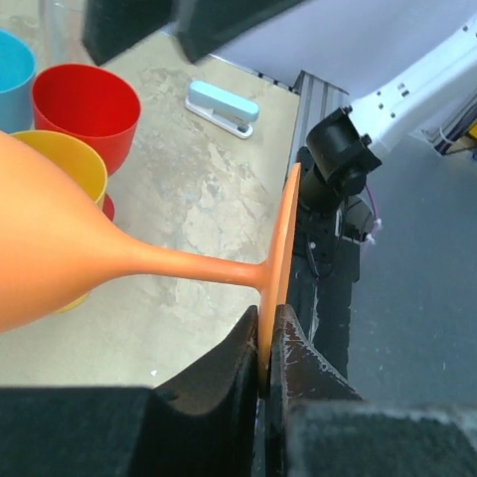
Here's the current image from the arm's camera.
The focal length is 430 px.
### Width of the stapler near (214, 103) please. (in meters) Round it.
about 0.05 m

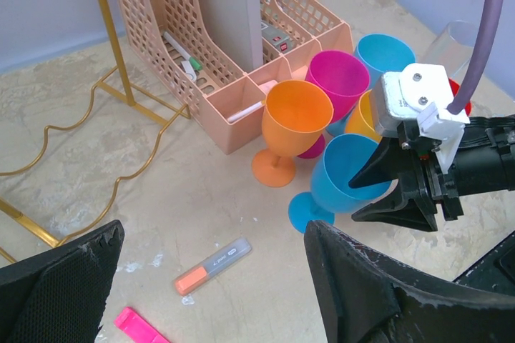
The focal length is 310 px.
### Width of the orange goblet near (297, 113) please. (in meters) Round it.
about 0.07 m

